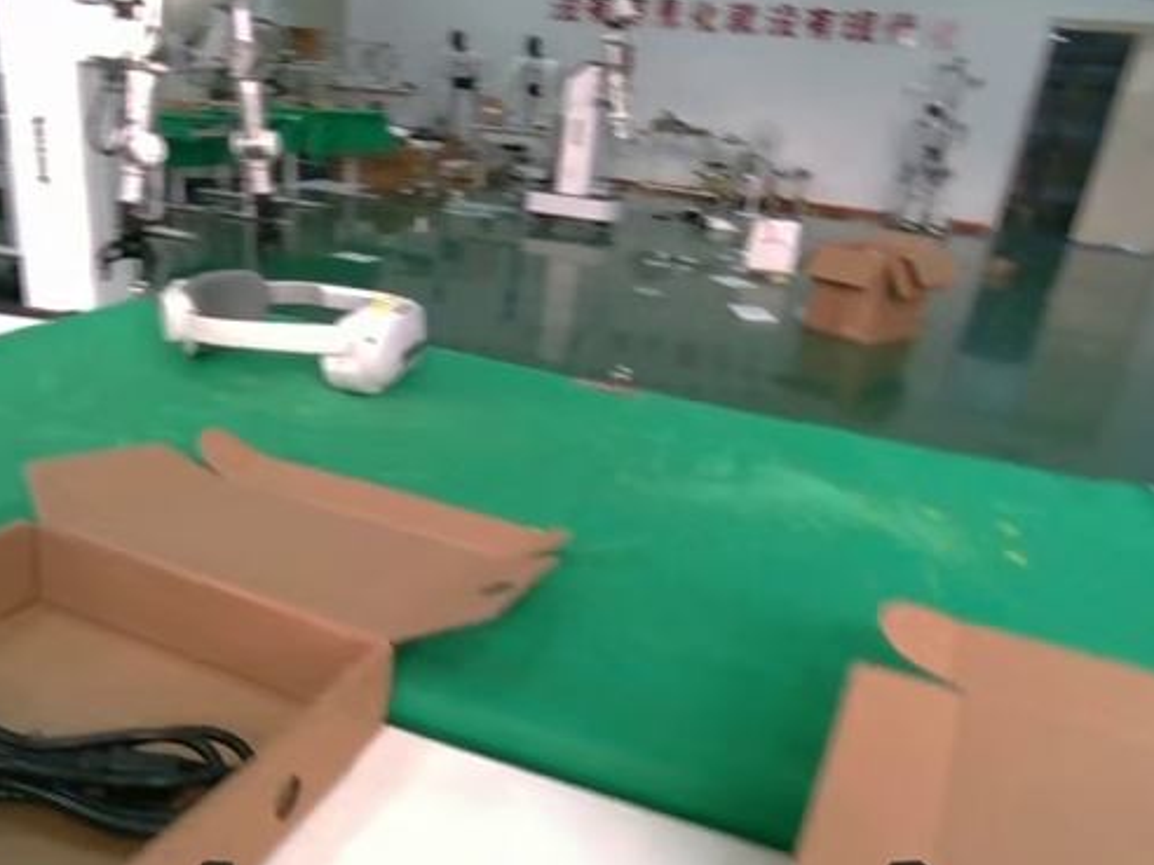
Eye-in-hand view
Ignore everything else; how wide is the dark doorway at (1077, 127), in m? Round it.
0.39 meters
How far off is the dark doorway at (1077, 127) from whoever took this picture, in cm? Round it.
511 centimeters
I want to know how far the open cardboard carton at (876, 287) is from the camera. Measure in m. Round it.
3.35 meters
